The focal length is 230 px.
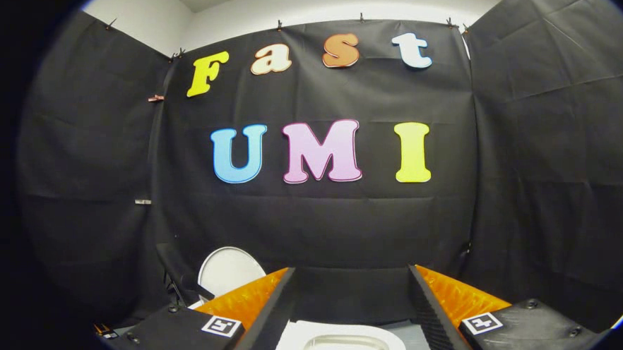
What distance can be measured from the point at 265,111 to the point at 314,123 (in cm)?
28.3

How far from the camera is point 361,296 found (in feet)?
3.29

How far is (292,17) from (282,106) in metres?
0.78

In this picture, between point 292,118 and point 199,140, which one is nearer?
point 292,118

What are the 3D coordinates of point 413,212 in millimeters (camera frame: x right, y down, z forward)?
(456, 198, 947)

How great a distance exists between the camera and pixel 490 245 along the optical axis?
725 millimetres

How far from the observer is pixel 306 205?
42.07 inches

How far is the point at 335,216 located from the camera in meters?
1.03

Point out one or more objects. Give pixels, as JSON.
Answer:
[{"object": "grey floor", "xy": [416, 349]}]

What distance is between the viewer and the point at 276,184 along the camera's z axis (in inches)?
43.63

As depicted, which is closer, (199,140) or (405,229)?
(405,229)

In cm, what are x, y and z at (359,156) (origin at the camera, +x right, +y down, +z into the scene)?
(21.8, -9.8, 101.5)

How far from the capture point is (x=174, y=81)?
1.30 m

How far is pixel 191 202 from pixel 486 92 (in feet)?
5.67

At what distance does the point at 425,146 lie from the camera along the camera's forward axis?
3.083 feet

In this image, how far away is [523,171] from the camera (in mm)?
569

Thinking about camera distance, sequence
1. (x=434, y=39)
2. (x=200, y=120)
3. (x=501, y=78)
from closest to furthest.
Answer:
(x=501, y=78) → (x=434, y=39) → (x=200, y=120)

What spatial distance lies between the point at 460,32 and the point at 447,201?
1.18 meters
